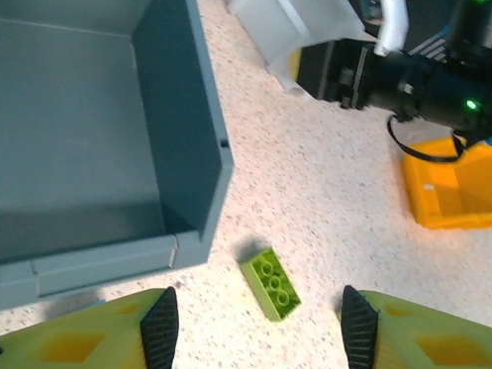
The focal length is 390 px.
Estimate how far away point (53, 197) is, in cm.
30.1
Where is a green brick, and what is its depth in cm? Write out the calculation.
Pixel: (267, 279)
Opposite edges: (255, 256), (287, 315)
Span in the image = √((287 - 255)² + (315 - 256)²) = 67 px
Real span ≈ 6.4 cm
Depth = focal length · real span / span in the image = 390 · 6.4 / 67 = 37.3 cm
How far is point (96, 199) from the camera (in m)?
0.319
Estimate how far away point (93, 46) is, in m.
0.360
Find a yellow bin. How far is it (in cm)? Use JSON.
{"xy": [465, 193], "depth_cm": 64.2}
